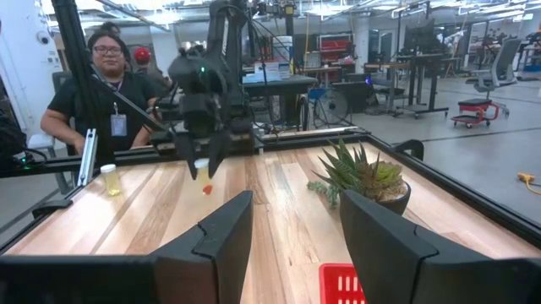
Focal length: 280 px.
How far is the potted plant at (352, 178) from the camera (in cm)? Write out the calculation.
True size: about 12.8 cm
Endpoints: (324, 165), (406, 204)
Size in pixels = sqrt((406 - 324)^2 + (204 - 165)^2) = 91 px
Distance = focal length * true size / size in pixels = 280 * 12.8 / 91 = 39.4 cm
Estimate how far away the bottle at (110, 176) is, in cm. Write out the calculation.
True size: about 6.5 cm
Endpoints: (107, 165), (115, 194)
Size in pixels = sqrt((115 - 107)^2 + (194 - 165)^2) = 30 px
Distance = focal length * true size / size in pixels = 280 * 6.5 / 30 = 60.7 cm
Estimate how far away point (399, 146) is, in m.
0.677
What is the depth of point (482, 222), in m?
0.409
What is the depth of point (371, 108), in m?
4.378
